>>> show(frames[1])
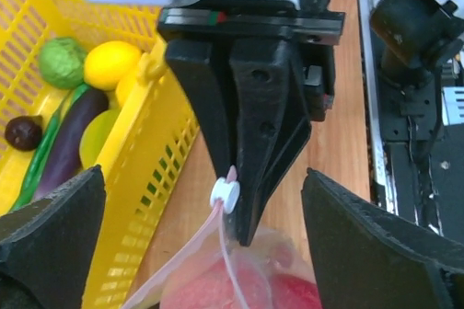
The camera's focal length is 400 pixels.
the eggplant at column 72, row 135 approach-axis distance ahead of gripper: 0.240m
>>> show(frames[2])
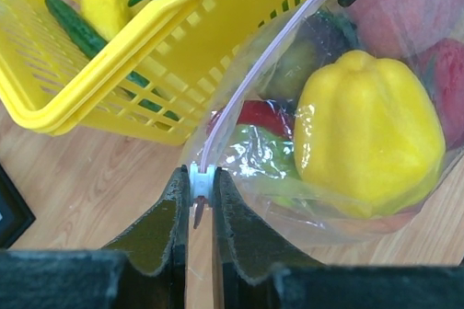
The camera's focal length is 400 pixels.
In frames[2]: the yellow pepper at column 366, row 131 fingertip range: 0.094m
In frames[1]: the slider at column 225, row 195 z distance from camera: 0.192m
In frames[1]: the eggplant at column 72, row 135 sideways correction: left 0.176m
